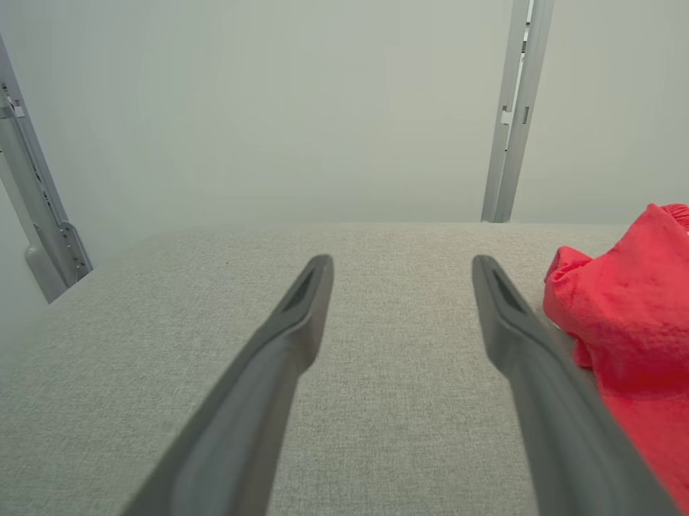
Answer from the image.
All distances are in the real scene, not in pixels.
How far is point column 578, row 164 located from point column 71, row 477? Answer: My estimate is 923 mm.
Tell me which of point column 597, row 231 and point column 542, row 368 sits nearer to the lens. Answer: Point column 542, row 368 is closer.
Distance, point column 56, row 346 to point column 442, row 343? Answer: I get 328 mm.
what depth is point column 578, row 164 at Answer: I'd say 728 mm.
